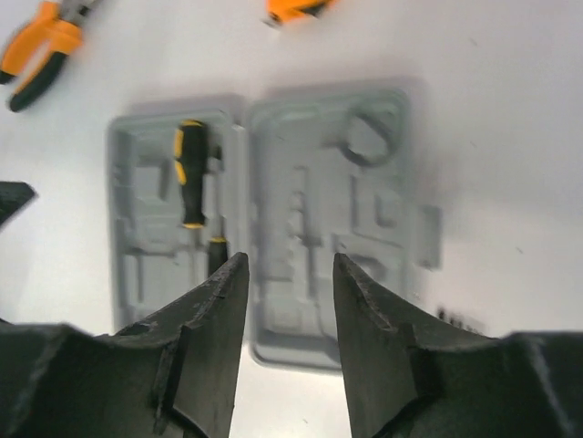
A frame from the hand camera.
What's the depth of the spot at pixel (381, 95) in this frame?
Close to 25.8 centimeters.
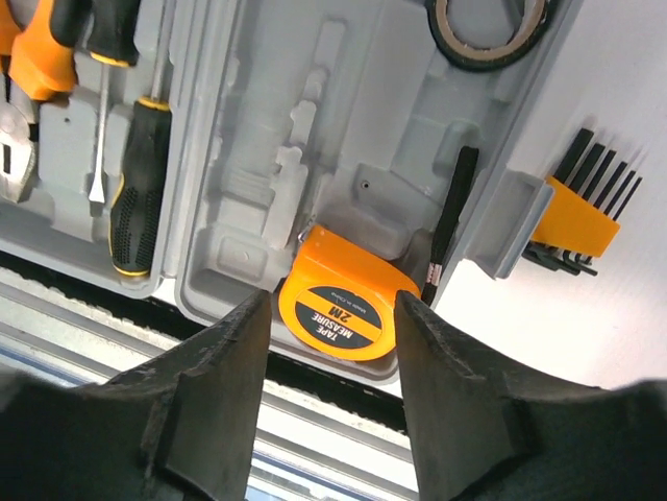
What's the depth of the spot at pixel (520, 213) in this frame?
Close to 15.5 centimeters.
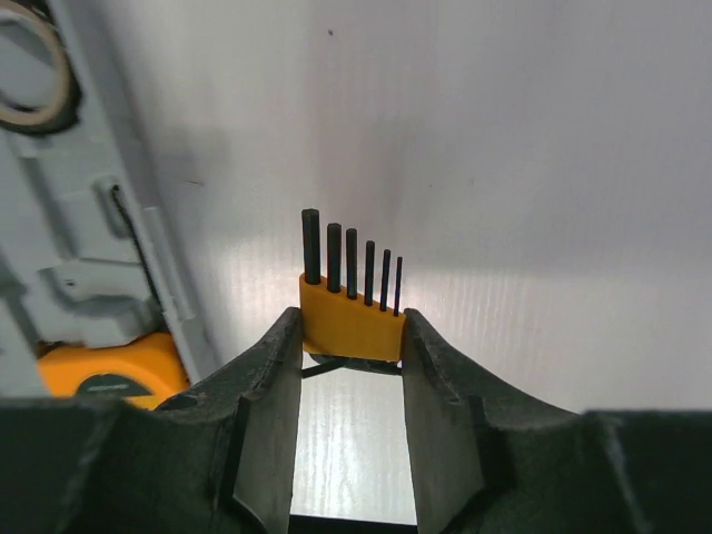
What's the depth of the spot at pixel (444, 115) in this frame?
Close to 15.2 centimeters.
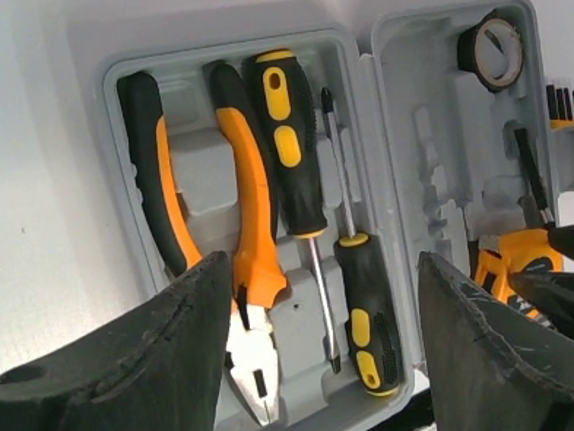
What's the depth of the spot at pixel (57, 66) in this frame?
Close to 22.5 centimeters.
